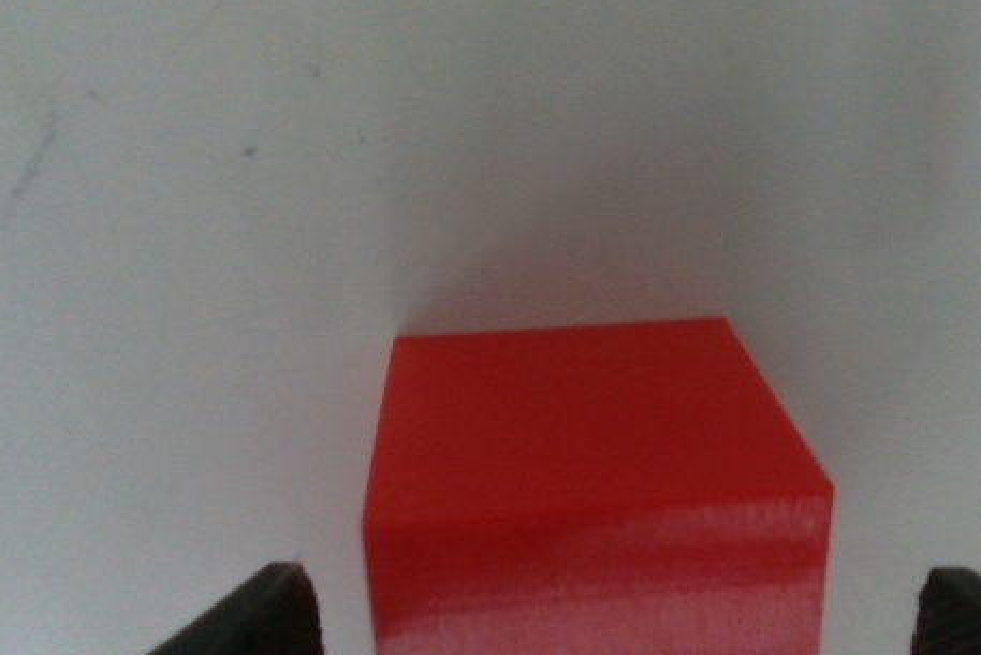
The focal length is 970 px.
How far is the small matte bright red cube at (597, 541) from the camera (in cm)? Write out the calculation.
Physical size ~ 4.8 cm
Edge pixels: (363, 541), (829, 541)
Size in pixels = 829 - 363 = 466 px
Depth = focal length * physical size / size in pixels = 970 * 4.8 / 466 = 10.0 cm
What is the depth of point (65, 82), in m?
0.12
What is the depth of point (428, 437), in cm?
11.1
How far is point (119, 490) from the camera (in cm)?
14.3
